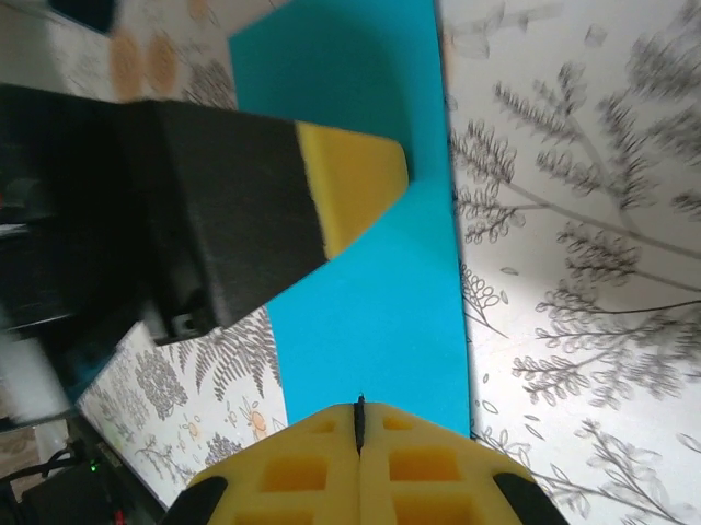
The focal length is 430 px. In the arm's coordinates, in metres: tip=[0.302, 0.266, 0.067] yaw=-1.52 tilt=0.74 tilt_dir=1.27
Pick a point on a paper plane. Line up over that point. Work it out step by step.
Paper plane: pixel (378, 318)
Spot straight below the gripper: (469, 347)
Gap right in the picture ≈ -0.035 m
Gap up in the picture ≈ 0.003 m
Picture right, in the arm's axes = (cos(yaw), sin(yaw)) = (cos(-1.52), sin(-1.52)) = (0.051, -0.999)
Picture up, in the arm's axes = (-sin(yaw), cos(yaw)) = (0.999, 0.051)
Move = gap right * picture right + gap up * picture up = -0.035 * (0.051, -0.999) + 0.003 * (0.999, 0.051) = (0.001, 0.035) m
New position = tip + move = (0.302, 0.266) + (0.001, 0.035) = (0.303, 0.301) m
Length of the move = sqrt(0.001^2 + 0.035^2) = 0.035 m
Lined up before moving (within 0.02 m)? 0.035 >= 0.02, so no
